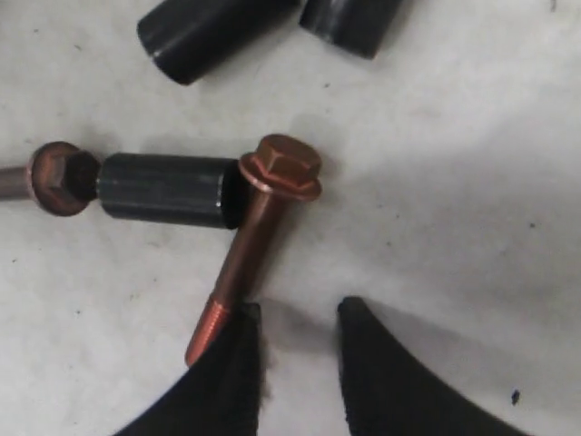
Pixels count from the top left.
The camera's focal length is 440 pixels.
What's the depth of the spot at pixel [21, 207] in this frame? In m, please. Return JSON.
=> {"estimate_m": 0.136}
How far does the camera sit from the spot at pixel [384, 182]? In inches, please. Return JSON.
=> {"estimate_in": 4.2}
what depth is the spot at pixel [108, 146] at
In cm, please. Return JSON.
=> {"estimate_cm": 12.2}
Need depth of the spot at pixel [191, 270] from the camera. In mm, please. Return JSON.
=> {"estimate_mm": 127}
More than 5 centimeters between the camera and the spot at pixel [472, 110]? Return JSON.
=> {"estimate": true}
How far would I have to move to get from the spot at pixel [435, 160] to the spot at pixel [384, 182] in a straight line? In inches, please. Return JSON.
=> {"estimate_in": 0.5}
